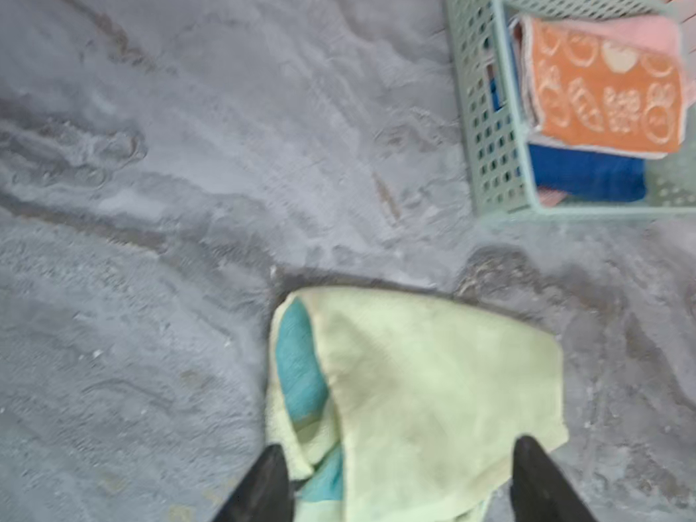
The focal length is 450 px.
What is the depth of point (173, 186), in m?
0.30
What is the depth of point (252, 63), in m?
0.35
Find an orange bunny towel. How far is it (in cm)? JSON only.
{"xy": [605, 91], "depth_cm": 50.4}
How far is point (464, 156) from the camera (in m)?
0.44
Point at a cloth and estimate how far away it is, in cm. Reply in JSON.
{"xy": [410, 384], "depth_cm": 34.5}
